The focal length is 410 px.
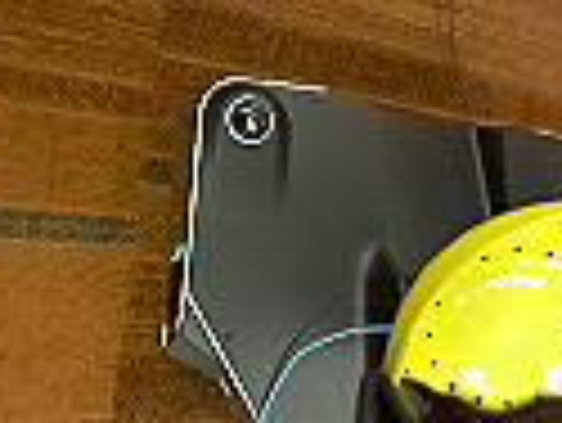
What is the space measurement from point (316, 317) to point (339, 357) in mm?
47

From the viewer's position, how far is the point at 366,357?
1.378 feet

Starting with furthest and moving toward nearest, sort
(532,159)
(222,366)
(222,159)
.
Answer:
(532,159)
(222,159)
(222,366)

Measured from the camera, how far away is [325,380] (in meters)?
0.405

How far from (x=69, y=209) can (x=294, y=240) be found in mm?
419

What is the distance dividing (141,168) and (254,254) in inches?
14.29

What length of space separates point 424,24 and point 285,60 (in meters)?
0.339

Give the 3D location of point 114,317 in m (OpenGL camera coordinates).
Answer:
(-0.262, -0.168, -0.672)

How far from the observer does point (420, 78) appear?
0.856 m

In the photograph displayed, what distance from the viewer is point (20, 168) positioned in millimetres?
659

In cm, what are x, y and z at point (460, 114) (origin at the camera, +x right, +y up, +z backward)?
(40.0, 21.5, -87.7)

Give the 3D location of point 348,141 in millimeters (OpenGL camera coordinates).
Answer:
(81, 83, -481)

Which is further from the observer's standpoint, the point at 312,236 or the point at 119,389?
the point at 119,389

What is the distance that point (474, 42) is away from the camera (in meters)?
0.897

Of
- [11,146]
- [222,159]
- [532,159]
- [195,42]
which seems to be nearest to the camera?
[222,159]

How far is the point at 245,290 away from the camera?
1.334 feet

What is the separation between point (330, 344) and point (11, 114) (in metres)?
0.596

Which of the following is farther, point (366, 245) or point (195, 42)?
point (195, 42)

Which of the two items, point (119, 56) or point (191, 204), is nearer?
point (191, 204)

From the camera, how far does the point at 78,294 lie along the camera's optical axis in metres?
0.663

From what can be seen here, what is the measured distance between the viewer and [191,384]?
691 mm

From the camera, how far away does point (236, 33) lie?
756 mm

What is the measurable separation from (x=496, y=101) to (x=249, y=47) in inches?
22.62
